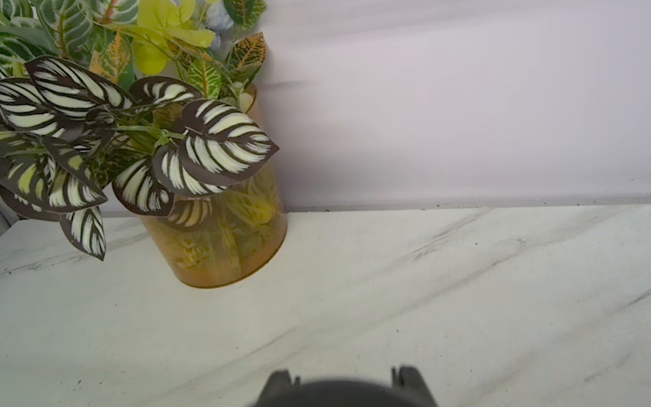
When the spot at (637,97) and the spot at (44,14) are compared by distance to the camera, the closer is the spot at (44,14).
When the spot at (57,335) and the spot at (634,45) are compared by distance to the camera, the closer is the spot at (634,45).
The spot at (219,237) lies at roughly 45.6 cm from the camera.
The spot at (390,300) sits 41.6 cm from the camera.
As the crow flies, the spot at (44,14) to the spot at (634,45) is 53.0 cm.
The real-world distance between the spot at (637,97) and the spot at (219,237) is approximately 44.9 cm.
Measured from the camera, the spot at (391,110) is 47.1 cm away.
